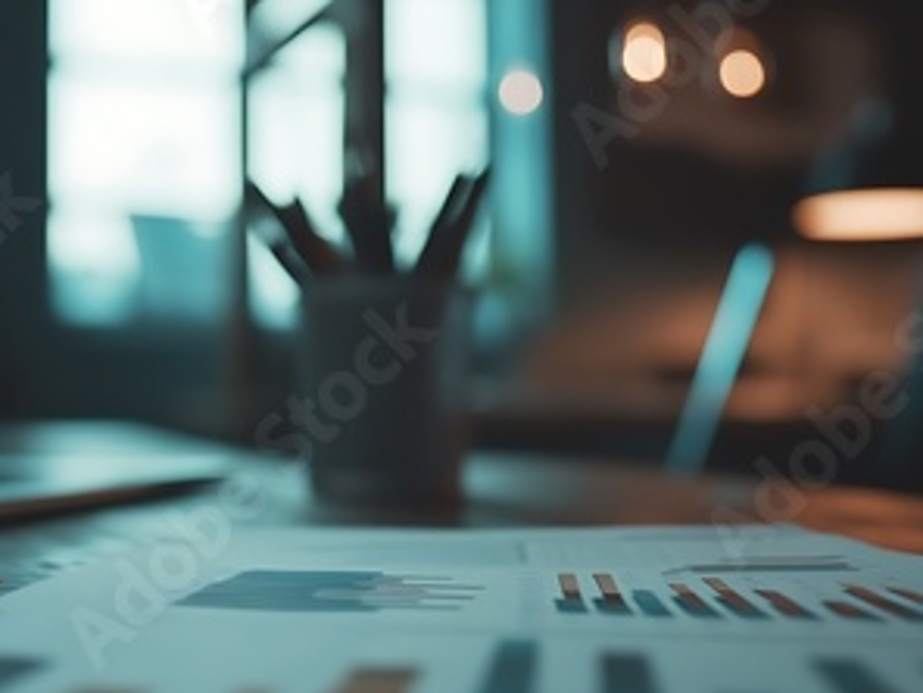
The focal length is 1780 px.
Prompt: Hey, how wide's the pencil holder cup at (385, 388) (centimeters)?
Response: 7.5

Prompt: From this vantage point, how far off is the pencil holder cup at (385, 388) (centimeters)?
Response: 74.8

